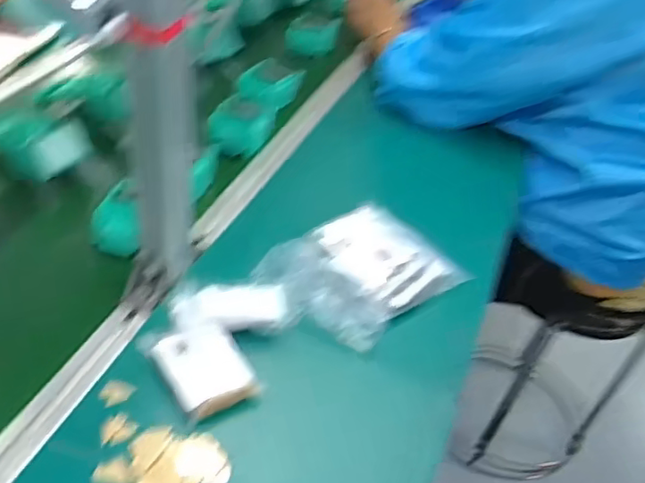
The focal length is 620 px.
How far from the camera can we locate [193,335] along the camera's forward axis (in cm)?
56.4

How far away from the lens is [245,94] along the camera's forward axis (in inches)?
36.90

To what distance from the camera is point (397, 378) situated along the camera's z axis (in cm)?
60.7

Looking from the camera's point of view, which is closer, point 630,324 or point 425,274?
point 425,274

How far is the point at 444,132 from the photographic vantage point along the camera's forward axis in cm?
104.3

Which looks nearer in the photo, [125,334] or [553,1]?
[125,334]

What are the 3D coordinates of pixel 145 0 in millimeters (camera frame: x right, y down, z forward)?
(-131, -174, 465)

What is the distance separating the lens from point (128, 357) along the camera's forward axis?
21.53 inches

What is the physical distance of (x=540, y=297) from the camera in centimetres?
117.6

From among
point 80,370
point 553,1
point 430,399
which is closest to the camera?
point 80,370

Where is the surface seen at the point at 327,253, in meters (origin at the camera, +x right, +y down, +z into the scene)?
(0.003, 0.015, 0.688)

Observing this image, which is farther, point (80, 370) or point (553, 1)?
point (553, 1)

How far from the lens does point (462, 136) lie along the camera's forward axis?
1.039 m

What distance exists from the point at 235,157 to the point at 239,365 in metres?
0.425

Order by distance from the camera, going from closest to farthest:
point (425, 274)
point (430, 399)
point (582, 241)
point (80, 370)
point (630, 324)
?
point (80, 370) → point (430, 399) → point (425, 274) → point (582, 241) → point (630, 324)

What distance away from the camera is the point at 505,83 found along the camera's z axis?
0.973 meters

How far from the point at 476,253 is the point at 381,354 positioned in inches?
20.39

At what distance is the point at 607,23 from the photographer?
909mm

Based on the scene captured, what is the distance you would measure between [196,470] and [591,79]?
752mm

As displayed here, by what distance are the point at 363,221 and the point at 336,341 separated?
0.505 ft

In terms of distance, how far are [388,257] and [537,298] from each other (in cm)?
60.3

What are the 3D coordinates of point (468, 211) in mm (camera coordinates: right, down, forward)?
(231, -43, 1076)

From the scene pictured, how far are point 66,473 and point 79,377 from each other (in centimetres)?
9.9
